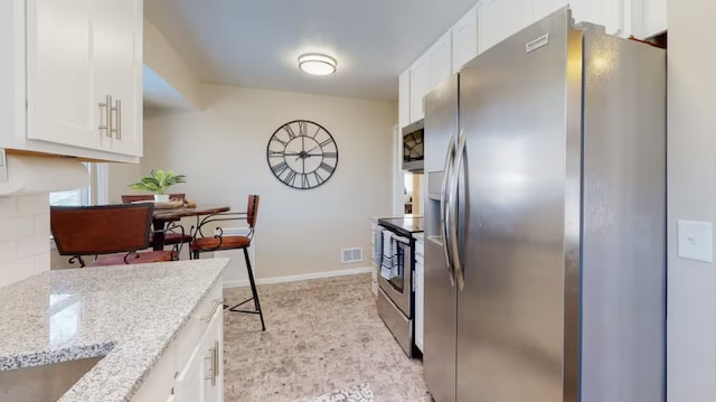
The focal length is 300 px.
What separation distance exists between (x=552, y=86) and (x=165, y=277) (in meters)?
1.50

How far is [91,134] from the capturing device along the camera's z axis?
0.96m

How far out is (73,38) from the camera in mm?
881

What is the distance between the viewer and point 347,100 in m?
4.17

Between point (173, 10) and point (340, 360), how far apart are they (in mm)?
2749

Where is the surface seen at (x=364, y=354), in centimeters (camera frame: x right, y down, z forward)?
(5, 116, 227)

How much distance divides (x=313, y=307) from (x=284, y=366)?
1008 millimetres

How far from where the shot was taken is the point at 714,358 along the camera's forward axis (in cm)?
96

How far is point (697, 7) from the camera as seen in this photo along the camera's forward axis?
1004mm

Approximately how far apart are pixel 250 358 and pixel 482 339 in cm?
173

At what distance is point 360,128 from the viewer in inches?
167

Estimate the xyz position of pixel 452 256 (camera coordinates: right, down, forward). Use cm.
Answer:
(42, 25, 134)

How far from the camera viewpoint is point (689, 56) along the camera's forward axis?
1.02m

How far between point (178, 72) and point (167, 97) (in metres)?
0.34

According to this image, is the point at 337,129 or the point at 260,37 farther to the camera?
the point at 337,129

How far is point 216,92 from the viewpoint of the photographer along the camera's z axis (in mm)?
3674

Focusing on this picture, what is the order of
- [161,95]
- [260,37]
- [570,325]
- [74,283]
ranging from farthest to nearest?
[161,95] → [260,37] → [74,283] → [570,325]

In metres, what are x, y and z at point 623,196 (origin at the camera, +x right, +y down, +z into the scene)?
(0.86, -0.01, 0.98)

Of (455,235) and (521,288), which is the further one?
(455,235)

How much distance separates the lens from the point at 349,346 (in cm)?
238

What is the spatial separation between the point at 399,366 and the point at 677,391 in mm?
1435

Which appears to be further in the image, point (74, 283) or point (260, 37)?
point (260, 37)

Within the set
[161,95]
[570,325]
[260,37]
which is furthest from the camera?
[161,95]
